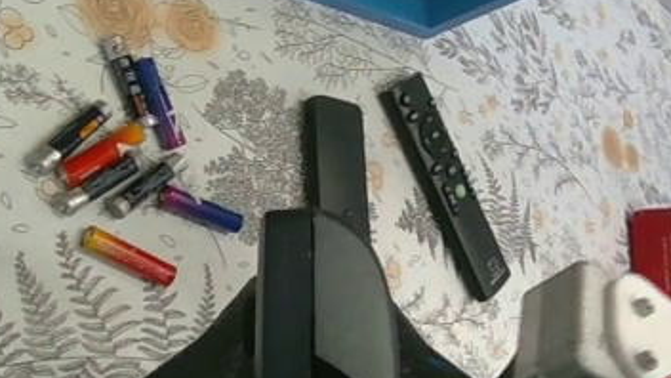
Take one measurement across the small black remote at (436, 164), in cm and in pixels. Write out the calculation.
Actual span: about 14.9 cm
Endpoints: (400, 82), (494, 293)
Span in the image = sqrt((494 - 400)^2 + (293 - 82)^2) = 231 px
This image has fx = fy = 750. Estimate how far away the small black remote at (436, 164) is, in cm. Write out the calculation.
Distance from the camera = focal length * actual span / span in the image = 750 * 14.9 / 231 = 48.4 cm
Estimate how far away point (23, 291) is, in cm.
29.1
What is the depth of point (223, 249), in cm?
36.1
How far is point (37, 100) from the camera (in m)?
0.309
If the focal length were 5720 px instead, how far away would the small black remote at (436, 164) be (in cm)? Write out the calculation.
Distance from the camera = focal length * actual span / span in the image = 5720 * 14.9 / 231 = 369.0 cm
